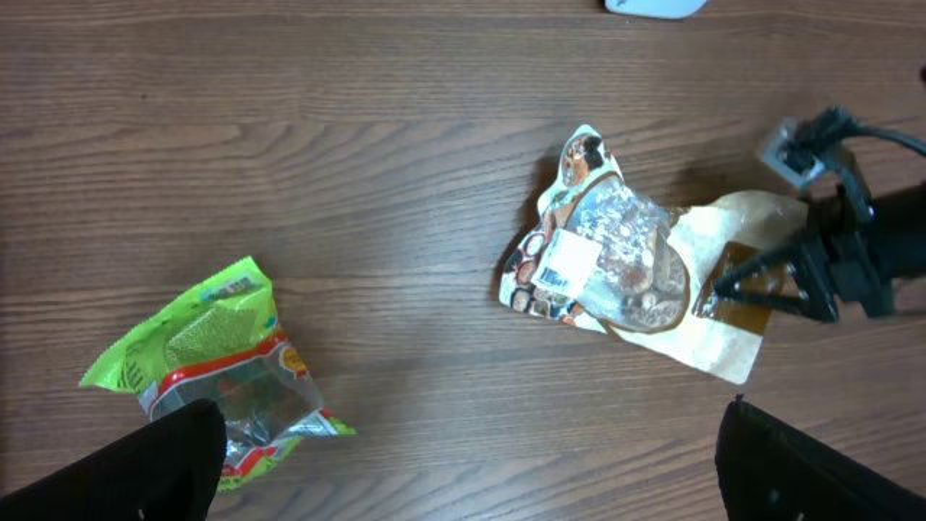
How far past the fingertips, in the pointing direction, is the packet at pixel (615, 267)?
25.5 centimetres
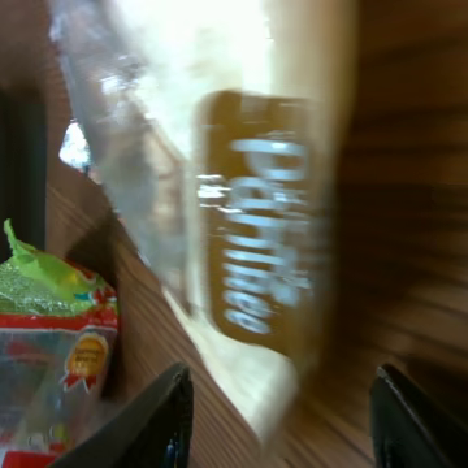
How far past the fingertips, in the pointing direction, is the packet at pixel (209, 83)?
2.6 centimetres
